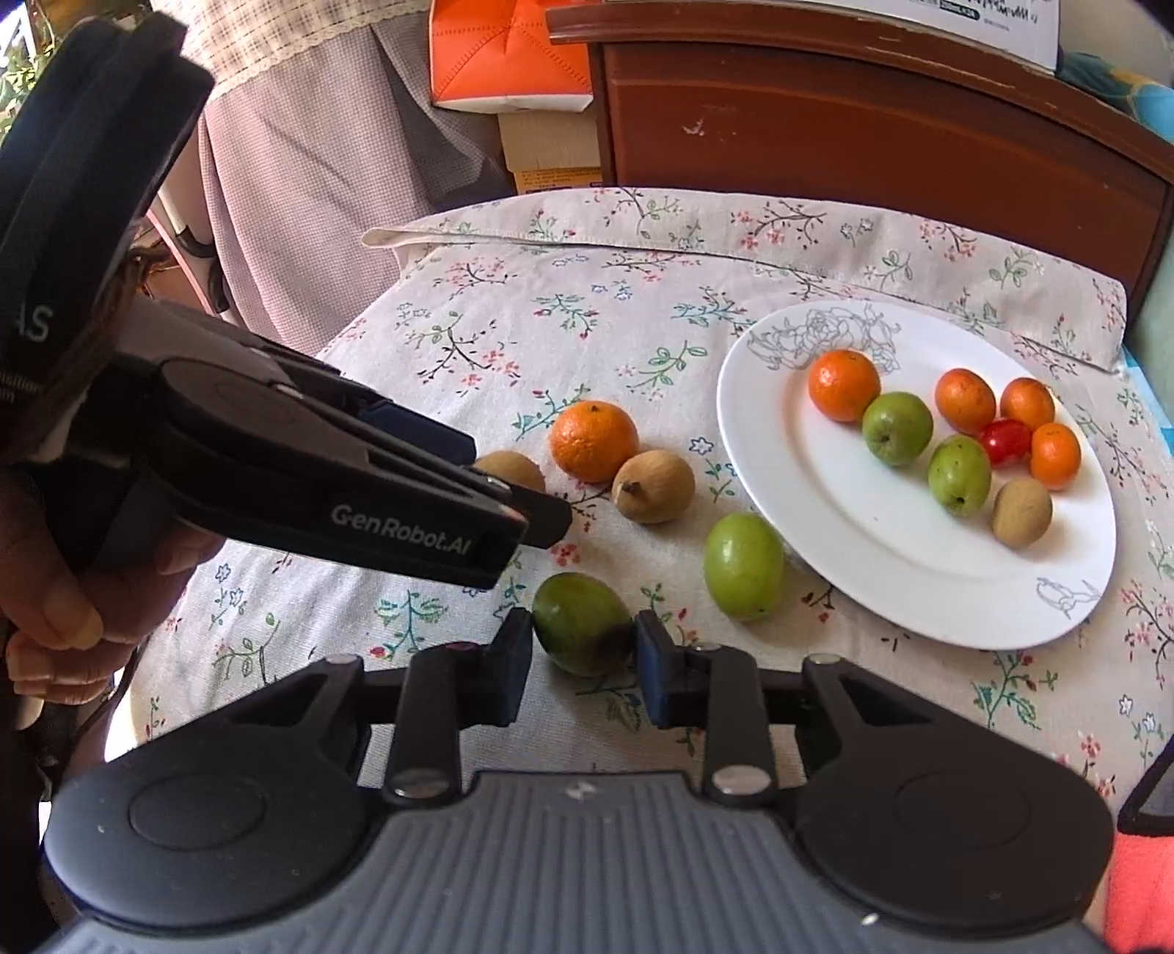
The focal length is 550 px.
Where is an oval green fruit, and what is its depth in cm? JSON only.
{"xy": [585, 630], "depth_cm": 13.4}
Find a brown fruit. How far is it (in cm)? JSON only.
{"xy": [654, 488], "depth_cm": 18.8}
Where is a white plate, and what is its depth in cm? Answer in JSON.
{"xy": [870, 528], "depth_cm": 18.4}
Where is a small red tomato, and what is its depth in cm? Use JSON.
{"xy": [1004, 439], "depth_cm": 18.7}
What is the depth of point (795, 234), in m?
0.304
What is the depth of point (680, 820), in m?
0.051
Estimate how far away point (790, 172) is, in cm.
30.6
